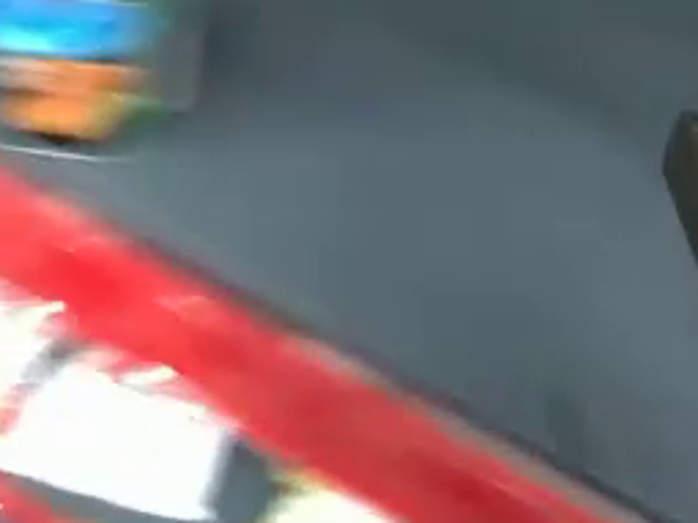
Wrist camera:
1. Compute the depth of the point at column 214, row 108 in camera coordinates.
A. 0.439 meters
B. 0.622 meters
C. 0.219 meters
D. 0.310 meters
D
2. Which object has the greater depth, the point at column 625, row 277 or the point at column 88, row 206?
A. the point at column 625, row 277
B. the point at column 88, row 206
A
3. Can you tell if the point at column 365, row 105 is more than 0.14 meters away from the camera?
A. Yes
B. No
A
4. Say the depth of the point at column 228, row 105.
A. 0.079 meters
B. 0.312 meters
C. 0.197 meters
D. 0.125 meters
B
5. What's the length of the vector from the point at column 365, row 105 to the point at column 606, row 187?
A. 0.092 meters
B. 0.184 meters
A
